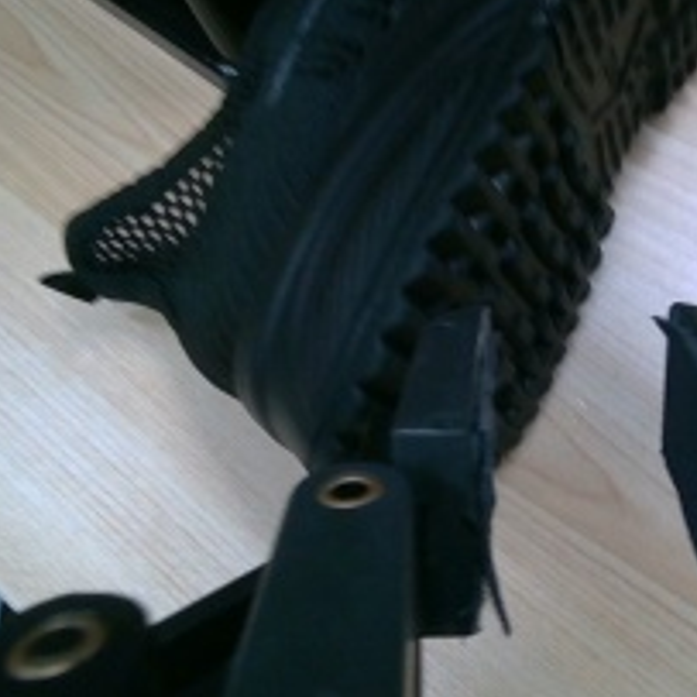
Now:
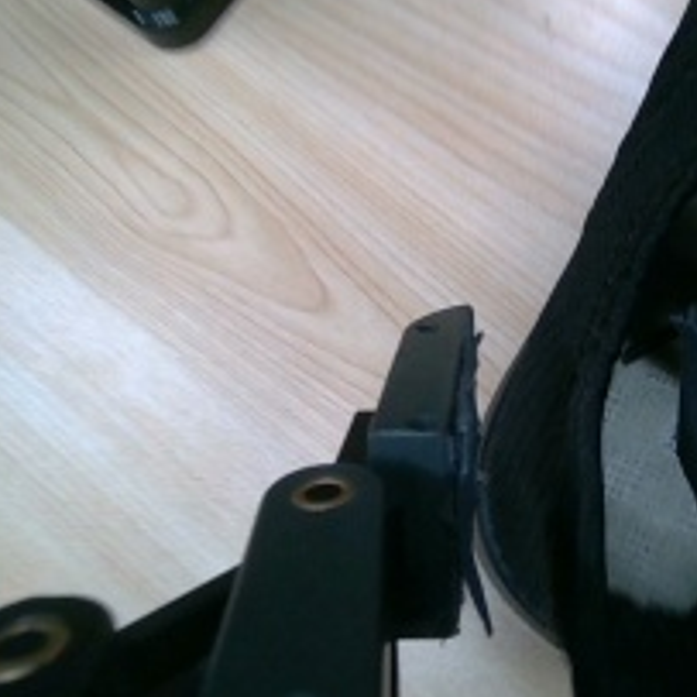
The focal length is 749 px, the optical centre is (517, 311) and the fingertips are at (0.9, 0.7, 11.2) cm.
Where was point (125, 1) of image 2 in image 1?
[213, 53]
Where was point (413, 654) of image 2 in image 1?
[435, 653]
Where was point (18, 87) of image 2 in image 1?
[99, 128]
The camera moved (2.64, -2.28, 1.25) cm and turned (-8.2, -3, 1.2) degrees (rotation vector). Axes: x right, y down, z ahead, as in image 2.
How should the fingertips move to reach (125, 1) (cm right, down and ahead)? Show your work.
Same point in image 1: (213, 53)
Lens distortion: small
With the camera's turn undone = (213, 53) rotated by (8.2, 3, -1.2) degrees = (234, -61)
Parallax in x = 234 - 125 = 109 px
Pixels from centre = 234 - 517 = -283 px
Depth = (focal length × move right - pixels from centre × move ahead) / parallax = (749 × 2.64 - (-283) × 1.25) / 109 = (1977.36 - (-353.75)) / 109 = 2331.11 / 109 = 21.4 cm
Right of the camera ≈ -11.3 cm
Down from the camera ≈ -9.0 cm
Offset = (right, down, depth) - fingertips = (-11.3, -9.0, 21.4) - (0.9, 0.7, 11.2) = (-12.2, -9.7, 10.2) cm
If I closed now, would that point be between the fingertips? no
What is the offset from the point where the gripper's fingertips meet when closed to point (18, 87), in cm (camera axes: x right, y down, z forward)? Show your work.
Same point in image 1: (99, 128)
Lens distortion: small
With the camera's turn undone = (99, 128) rotated by (8.2, 3, -1.2) degrees = (127, 25)
Parallax in x = 127 - 18 = 109 px
Pixels from centre = 127 - 517 = -390 px
Depth = (focal length × move right - pixels from centre × move ahead) / parallax = (749 × 2.64 - (-390) × 1.25) / 109 = (1977.36 - (-487.5)) / 109 = 2464.86 / 109 = 22.6 cm
Right of the camera ≈ -15.2 cm
Down from the camera ≈ -6.9 cm
Offset = (right, down, depth) - fingertips = (-15.2, -6.9, 22.6) - (0.9, 0.7, 11.2) = (-16.1, -7.6, 11.4) cm
If I closed now, would that point be between the fingertips? no
